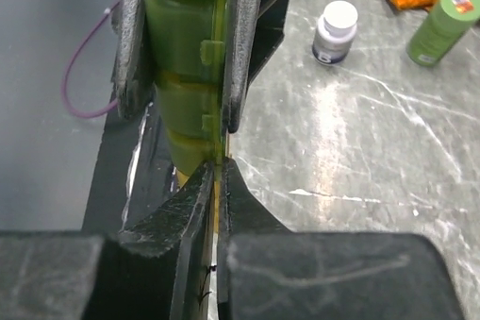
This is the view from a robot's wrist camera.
**What's the white-capped bottle located at (x=337, y=24)'s width? No need to be exact.**
48 mm

**Tell me how far into the scene the white-capped bottle located at (x=337, y=24) sits, measured from the camera. No need to be exact.**
447 mm

